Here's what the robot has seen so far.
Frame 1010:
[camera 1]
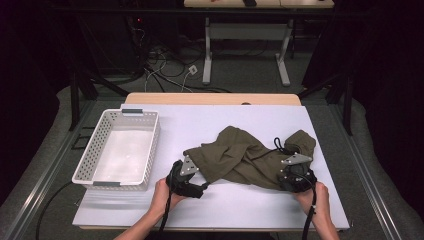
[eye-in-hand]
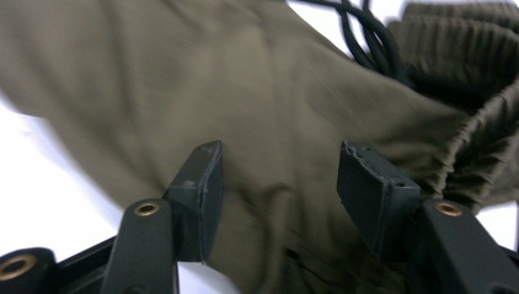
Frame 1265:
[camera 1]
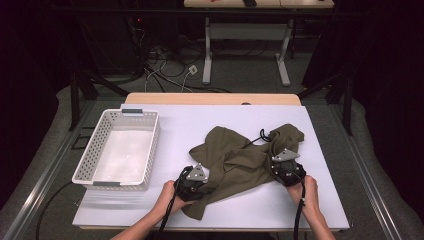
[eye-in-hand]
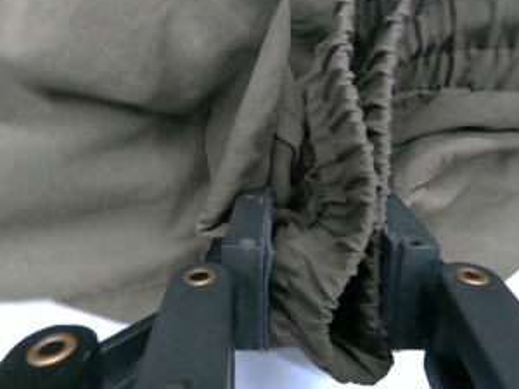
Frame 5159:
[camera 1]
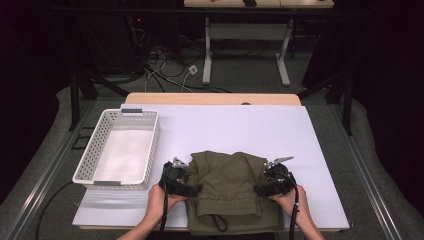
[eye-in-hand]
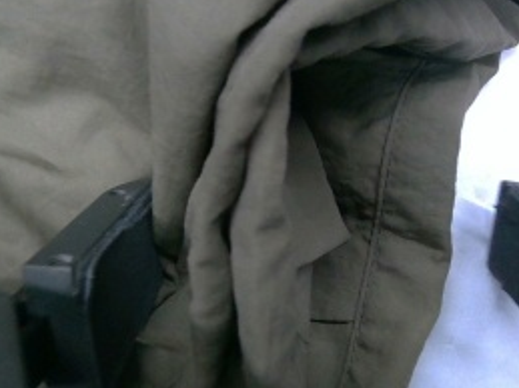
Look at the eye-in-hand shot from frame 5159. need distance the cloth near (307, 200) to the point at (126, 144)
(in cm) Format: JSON {"value_cm": 7.4}
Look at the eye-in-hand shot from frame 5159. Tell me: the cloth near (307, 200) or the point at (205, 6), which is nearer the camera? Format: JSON {"value": "point at (205, 6)"}
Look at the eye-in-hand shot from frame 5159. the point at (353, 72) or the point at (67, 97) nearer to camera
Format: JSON {"value": "point at (353, 72)"}
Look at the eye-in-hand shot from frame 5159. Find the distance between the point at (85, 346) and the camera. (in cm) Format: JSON {"value_cm": 6.8}
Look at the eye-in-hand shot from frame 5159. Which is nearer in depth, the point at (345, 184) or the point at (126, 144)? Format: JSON {"value": "point at (345, 184)"}
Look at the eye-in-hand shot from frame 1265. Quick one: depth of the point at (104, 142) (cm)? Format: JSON {"value_cm": 11.4}
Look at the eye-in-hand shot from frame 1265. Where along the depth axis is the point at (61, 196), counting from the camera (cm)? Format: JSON {"value_cm": 11.0}
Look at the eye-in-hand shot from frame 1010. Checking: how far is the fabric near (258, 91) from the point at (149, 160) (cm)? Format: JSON {"value_cm": 7.3}
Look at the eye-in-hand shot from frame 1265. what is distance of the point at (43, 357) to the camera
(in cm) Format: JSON {"value_cm": 5.8}
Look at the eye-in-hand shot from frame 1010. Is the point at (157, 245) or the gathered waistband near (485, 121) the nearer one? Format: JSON {"value": "point at (157, 245)"}
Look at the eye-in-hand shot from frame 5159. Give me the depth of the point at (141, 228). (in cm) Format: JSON {"value_cm": 8.8}
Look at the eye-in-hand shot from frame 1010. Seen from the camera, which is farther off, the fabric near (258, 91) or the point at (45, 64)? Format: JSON {"value": "fabric near (258, 91)"}
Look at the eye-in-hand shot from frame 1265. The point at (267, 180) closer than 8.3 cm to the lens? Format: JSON {"value": false}
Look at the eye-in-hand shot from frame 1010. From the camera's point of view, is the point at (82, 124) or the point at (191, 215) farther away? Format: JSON {"value": "point at (82, 124)"}
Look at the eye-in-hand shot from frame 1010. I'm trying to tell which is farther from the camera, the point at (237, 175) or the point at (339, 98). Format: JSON {"value": "point at (339, 98)"}
